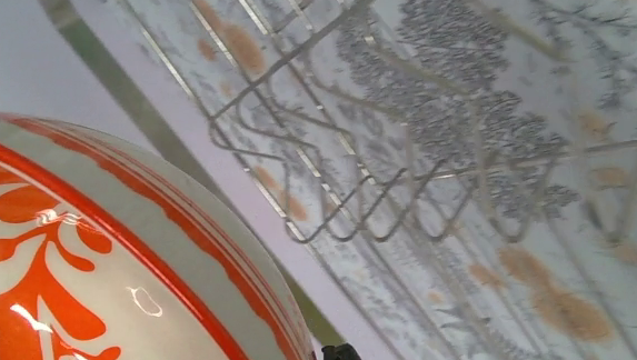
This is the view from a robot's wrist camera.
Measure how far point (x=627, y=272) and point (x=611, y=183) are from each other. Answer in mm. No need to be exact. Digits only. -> 58
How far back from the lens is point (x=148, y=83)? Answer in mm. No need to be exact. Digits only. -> 483
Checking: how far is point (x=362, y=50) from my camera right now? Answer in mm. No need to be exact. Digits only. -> 270
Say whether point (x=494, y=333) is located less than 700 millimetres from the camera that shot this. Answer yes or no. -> yes
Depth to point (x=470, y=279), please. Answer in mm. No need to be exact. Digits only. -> 348
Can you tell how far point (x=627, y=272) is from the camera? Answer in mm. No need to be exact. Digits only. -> 245
